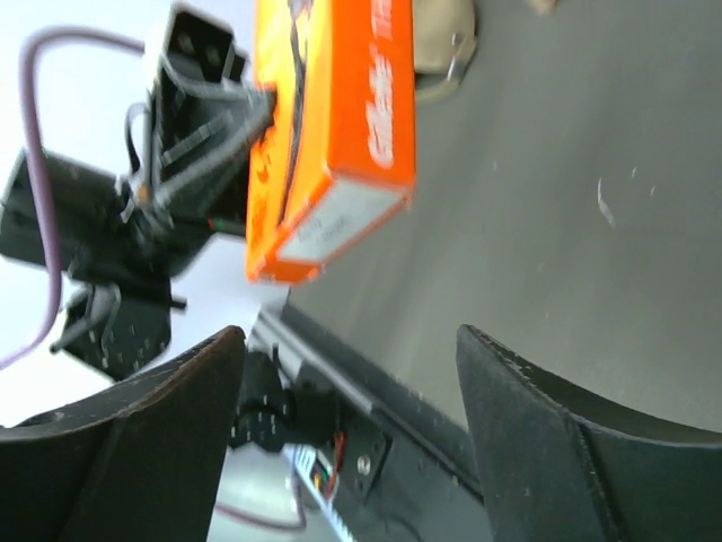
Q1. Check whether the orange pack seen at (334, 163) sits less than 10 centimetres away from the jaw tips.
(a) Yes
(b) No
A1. a

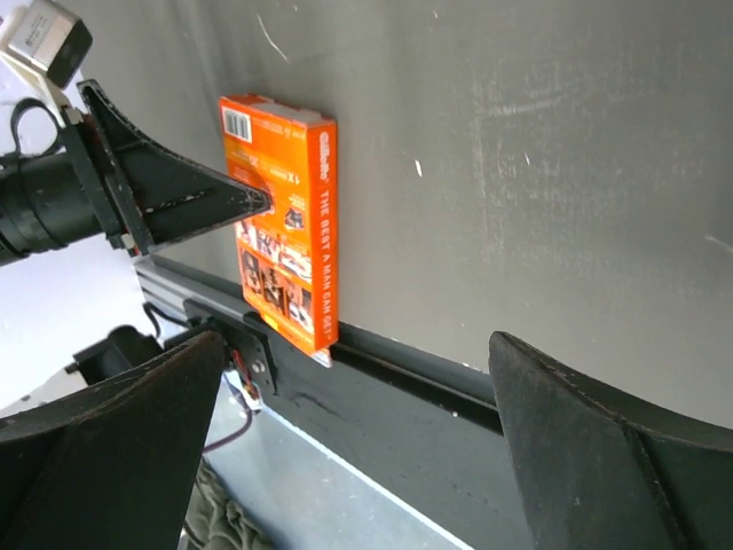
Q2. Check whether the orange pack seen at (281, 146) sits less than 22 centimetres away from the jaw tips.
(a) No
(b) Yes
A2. b

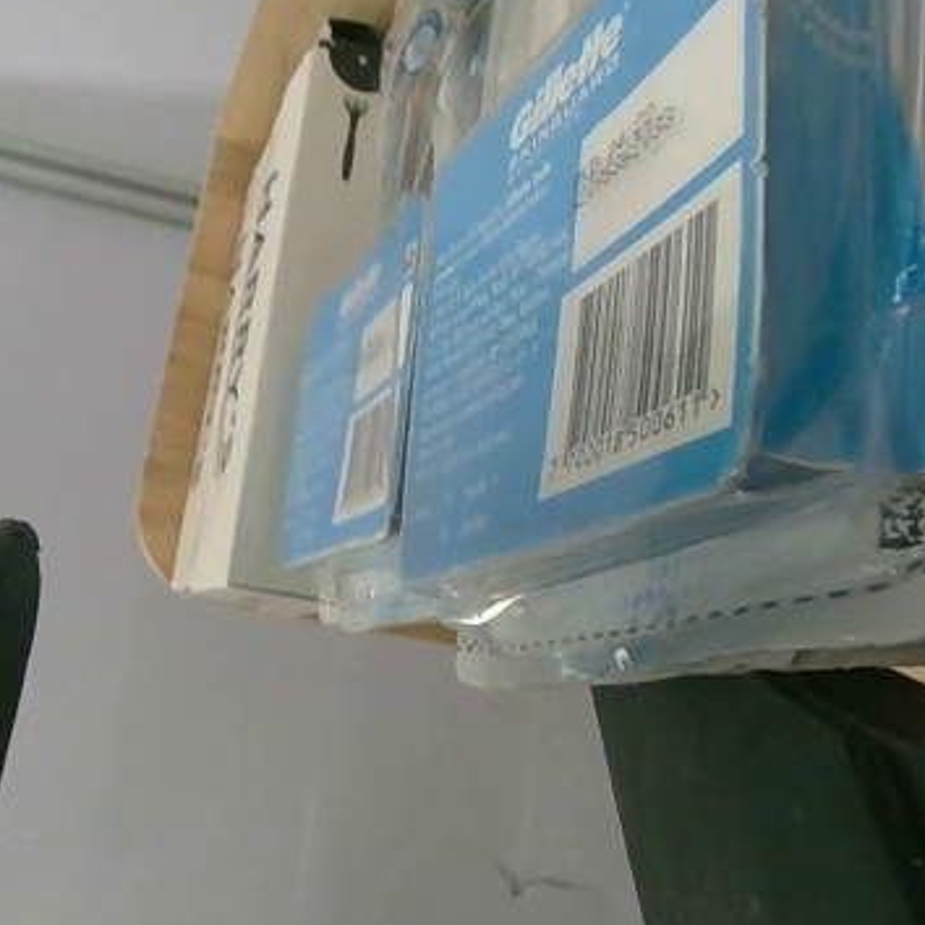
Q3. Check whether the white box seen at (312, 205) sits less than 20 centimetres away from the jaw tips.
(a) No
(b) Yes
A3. b

